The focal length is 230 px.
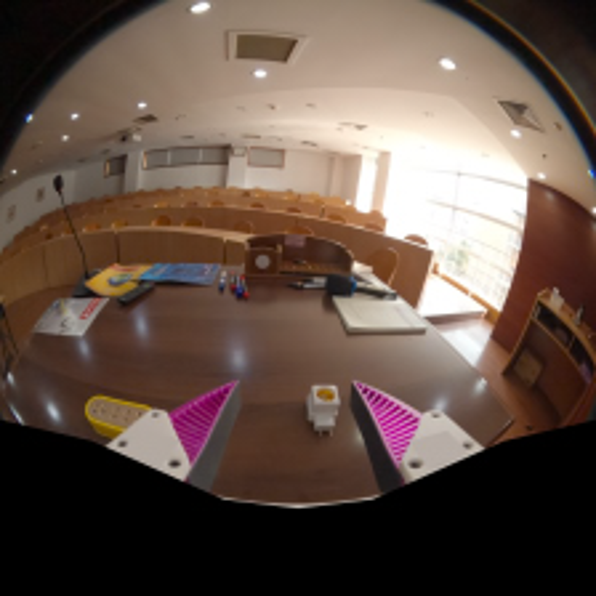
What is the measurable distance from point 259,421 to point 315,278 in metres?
0.612

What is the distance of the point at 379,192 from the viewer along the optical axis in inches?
213.90

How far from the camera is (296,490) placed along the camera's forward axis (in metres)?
0.213

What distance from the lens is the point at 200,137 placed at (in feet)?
14.086

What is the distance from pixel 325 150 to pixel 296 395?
7.271 metres

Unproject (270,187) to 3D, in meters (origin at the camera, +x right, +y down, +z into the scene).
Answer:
(-0.898, -3.478, 6.802)

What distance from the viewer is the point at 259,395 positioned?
1.183 ft

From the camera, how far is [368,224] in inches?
142.85

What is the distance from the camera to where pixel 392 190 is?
512.5 cm

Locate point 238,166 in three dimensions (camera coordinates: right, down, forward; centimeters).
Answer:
(-186.9, -406.0, 624.7)

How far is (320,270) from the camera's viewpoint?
884mm

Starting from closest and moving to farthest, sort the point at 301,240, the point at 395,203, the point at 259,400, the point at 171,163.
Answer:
the point at 259,400 → the point at 301,240 → the point at 395,203 → the point at 171,163

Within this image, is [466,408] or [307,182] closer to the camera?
[466,408]

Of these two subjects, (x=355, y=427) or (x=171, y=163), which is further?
(x=171, y=163)

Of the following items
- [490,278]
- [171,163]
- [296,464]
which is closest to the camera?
[296,464]

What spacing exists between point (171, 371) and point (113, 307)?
35.1 centimetres

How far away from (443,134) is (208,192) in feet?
16.257

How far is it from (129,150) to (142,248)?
5.310 meters

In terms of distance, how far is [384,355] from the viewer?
0.498 metres

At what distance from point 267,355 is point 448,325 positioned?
10.351 feet

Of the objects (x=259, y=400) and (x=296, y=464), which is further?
(x=259, y=400)

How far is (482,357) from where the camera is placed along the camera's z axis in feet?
6.802

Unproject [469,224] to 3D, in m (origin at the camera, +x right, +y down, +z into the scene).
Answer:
(3.425, -1.444, 3.532)
